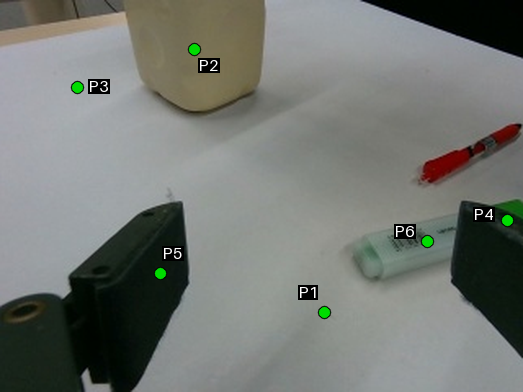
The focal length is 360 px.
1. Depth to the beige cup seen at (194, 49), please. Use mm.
Looks like 244 millimeters.
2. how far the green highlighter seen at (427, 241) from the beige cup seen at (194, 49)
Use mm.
roughly 192 millimeters
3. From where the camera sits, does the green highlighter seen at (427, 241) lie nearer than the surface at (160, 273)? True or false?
False
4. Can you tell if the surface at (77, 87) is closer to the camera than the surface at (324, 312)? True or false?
False
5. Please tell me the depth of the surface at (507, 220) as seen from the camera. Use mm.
78 millimeters from the camera.
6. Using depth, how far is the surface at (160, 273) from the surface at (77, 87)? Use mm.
Close to 280 millimeters.
